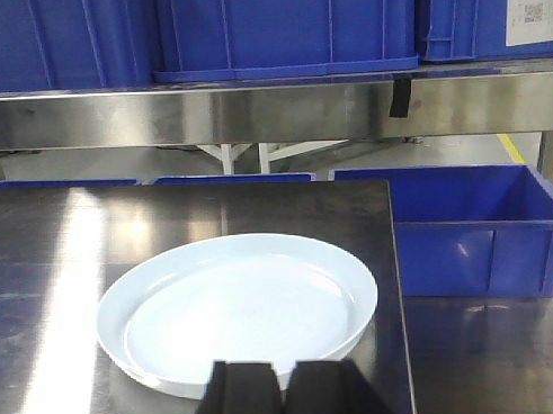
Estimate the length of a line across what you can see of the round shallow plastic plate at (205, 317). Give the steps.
True size ≈ 17.5 cm
Endpoints: (98, 330), (376, 297)
Size in pixels = √((376 - 98)² + (330 - 297)²) = 280 px
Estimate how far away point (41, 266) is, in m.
0.471
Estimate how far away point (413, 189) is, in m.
1.034
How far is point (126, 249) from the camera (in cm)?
48.9
